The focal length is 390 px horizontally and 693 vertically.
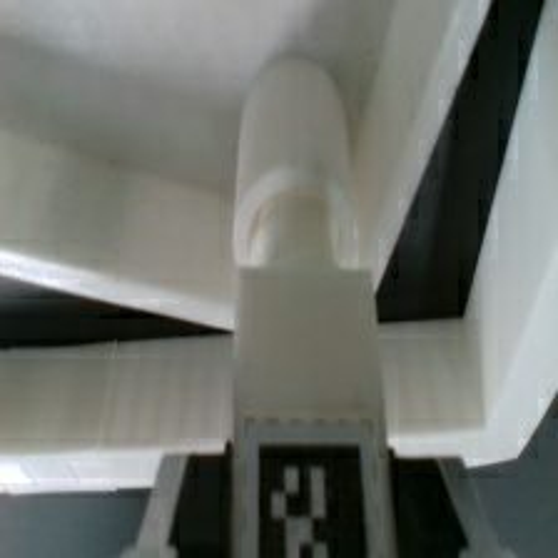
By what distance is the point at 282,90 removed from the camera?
3.79 inches

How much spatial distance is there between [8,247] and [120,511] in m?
0.185

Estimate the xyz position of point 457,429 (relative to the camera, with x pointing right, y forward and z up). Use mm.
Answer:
(66, 151, -33)

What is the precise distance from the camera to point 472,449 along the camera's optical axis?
0.515 ft

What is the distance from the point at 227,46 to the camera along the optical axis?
110 mm

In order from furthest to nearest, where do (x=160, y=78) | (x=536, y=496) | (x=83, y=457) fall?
(x=536, y=496)
(x=83, y=457)
(x=160, y=78)

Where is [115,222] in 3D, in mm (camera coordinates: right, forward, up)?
(-52, 122, 9)

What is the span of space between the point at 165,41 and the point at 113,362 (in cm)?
9.7

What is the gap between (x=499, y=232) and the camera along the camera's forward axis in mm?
136

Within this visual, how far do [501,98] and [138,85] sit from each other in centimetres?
11.0

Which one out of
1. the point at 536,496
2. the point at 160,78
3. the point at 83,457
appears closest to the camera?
the point at 160,78

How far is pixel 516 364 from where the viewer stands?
0.130 metres

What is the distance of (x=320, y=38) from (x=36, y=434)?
0.147m

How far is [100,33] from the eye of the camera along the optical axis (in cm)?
10.9

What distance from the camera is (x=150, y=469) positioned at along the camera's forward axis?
0.165 meters

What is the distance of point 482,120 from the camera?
0.125 metres

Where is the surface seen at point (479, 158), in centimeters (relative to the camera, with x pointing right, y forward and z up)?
(6.5, 13.1, 2.2)

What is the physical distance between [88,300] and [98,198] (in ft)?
0.174

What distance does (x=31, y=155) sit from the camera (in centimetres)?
12.4

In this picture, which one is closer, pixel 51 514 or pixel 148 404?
pixel 148 404

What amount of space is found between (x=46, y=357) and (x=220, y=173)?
0.353 ft

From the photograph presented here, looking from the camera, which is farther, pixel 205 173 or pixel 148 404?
pixel 148 404

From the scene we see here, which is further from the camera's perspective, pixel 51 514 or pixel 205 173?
pixel 51 514
